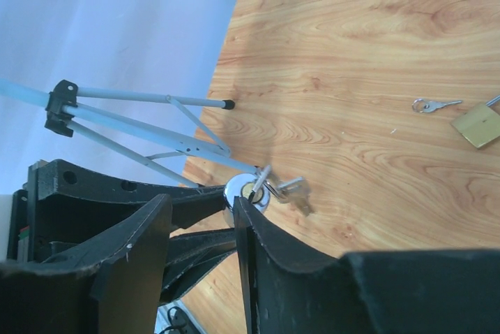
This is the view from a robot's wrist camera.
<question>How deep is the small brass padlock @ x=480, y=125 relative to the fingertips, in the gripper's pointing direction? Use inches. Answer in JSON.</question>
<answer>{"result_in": 5.2}</answer>
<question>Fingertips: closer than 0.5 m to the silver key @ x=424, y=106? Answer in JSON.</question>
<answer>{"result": true}</answer>
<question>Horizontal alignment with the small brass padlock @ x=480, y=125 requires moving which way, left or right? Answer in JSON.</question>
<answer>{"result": "right"}</answer>
